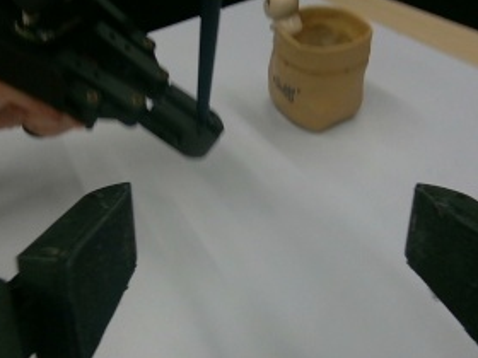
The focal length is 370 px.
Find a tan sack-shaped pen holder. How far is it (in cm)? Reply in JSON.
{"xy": [320, 57], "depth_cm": 26.1}
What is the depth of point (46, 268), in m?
0.061
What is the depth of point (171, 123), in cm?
20.0
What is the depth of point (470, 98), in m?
0.325
